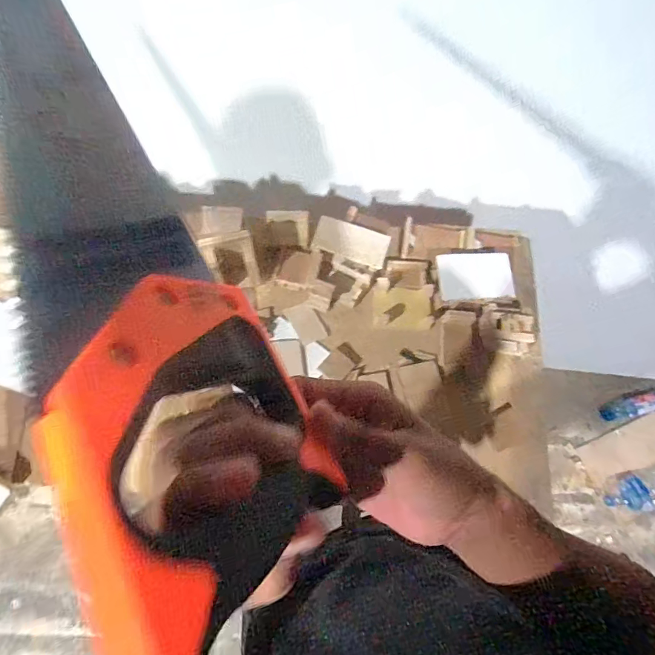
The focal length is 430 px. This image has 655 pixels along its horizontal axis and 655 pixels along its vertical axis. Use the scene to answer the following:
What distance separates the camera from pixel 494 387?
0.758 metres

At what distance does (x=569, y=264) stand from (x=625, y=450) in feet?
2.201

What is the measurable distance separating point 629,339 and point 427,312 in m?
1.007

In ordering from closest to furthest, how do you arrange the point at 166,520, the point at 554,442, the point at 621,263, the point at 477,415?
the point at 166,520
the point at 477,415
the point at 621,263
the point at 554,442

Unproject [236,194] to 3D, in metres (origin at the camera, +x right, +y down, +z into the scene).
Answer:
(-0.242, -0.354, 1.142)

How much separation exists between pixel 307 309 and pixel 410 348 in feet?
0.667

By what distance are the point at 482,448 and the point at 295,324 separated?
39.1cm

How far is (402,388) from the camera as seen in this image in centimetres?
75.3

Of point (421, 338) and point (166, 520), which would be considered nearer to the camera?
point (166, 520)

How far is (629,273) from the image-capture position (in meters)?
1.277

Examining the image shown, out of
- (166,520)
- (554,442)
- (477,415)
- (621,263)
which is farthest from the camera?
(554,442)

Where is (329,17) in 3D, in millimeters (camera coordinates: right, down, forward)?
(4, -727, 1009)

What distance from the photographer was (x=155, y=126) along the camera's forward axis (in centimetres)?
107.0

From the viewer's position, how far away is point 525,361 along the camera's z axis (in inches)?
30.57

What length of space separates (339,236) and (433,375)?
30.2cm

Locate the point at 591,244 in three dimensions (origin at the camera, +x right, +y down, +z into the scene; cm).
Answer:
(78.5, -24.8, 128.1)

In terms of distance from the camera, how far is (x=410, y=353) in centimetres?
78.5

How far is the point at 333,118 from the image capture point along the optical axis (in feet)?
3.548

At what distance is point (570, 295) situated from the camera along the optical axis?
1428 mm

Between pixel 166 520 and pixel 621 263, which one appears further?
pixel 621 263

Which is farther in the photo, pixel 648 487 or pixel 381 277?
pixel 648 487

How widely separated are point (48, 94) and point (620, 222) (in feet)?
4.524

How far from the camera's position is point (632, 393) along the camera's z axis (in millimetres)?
1487
